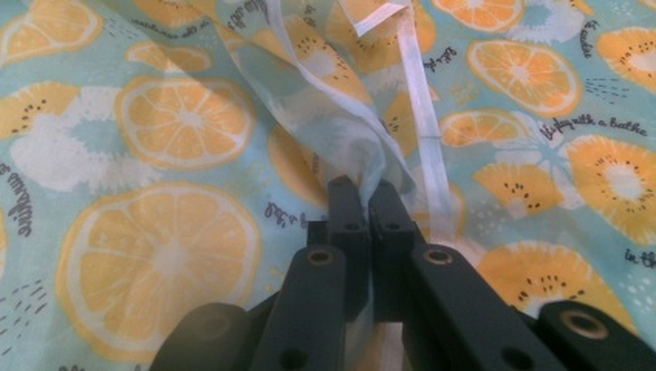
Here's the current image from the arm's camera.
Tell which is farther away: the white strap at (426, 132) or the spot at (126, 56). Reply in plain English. The spot at (126, 56), I'd say.
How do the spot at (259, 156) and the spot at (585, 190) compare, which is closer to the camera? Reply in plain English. Looks like the spot at (259, 156).
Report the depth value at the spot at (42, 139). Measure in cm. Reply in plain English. The camera is 11.7 cm from the spot at (42, 139).
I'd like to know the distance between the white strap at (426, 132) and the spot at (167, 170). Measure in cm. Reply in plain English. 8.3 cm or so.
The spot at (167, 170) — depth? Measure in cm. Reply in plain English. Its depth is about 10.5 cm.
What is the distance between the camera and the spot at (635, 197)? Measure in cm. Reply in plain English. Close to 12.0 cm.
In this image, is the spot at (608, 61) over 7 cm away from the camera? Yes.
